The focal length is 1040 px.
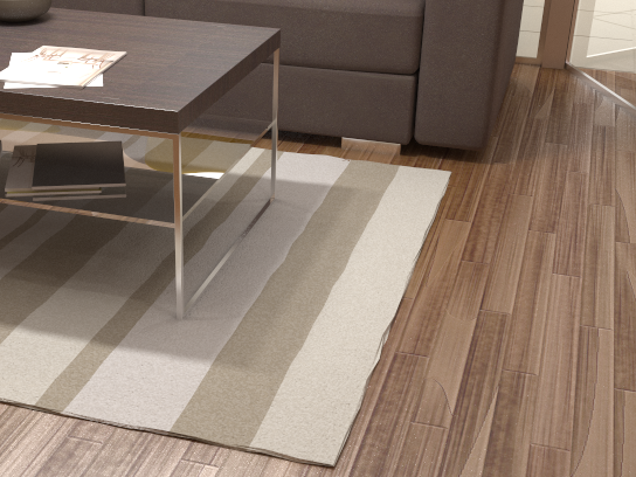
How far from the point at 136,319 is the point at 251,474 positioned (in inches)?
27.0

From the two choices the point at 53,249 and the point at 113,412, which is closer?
the point at 113,412

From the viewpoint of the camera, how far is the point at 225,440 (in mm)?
2165

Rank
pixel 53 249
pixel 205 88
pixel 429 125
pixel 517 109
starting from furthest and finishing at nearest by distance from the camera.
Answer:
pixel 517 109, pixel 429 125, pixel 53 249, pixel 205 88

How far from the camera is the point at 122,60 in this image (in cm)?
277

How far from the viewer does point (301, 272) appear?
290cm

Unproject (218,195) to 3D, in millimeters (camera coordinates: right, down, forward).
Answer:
(-327, -139, 3383)

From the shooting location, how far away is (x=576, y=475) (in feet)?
6.98

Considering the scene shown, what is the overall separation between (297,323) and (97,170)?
2.25ft

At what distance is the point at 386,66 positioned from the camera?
3667 mm

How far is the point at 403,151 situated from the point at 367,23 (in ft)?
1.65

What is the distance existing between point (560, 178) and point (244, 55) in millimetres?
1356

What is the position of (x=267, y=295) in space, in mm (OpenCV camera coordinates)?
(-136, 152, 2763)

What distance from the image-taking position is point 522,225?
3.28 meters

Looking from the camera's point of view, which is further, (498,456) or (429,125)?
(429,125)

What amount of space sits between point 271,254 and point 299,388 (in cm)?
72

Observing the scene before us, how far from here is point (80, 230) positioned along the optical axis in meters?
3.08

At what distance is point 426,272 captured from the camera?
2.95 meters

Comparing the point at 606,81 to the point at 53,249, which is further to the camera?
the point at 606,81

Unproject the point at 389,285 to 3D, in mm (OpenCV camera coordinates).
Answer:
(196, 130, 2847)

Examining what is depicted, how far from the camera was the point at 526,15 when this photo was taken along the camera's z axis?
16.3ft

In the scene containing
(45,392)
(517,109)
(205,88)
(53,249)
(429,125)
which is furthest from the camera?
(517,109)

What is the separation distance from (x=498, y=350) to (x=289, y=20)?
1.61 metres
